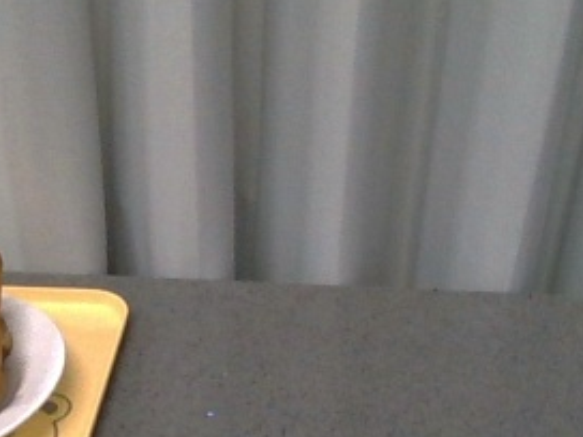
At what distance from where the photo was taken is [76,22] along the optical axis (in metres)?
0.643

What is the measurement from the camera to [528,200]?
0.701 metres

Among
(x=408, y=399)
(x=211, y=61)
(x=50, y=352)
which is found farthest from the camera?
(x=211, y=61)

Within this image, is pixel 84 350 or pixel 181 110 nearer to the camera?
pixel 84 350

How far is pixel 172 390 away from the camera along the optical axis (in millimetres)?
586

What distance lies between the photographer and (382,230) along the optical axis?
2.440ft

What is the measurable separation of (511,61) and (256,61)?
19.3 centimetres

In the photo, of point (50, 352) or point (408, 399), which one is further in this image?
point (408, 399)

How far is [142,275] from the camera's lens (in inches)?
29.37

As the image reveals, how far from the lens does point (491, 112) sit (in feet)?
2.243

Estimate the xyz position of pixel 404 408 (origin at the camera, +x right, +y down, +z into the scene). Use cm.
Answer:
(7.6, 12.9, 57.9)

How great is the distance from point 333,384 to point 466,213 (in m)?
0.206

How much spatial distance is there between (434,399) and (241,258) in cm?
24.0

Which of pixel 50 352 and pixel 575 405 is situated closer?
pixel 50 352

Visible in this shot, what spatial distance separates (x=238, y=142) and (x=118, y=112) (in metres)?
0.100

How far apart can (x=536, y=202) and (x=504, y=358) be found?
0.139 meters

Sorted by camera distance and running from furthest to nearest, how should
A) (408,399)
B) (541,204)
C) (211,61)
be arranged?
(541,204), (211,61), (408,399)

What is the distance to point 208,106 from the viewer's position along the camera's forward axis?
0.670 meters

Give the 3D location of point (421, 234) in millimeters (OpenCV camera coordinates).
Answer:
(110, 15, 749)

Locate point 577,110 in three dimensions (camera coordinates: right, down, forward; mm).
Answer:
(223, -83, 699)

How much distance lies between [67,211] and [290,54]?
221 mm

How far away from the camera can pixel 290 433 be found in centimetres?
54.6

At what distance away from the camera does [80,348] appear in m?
0.621
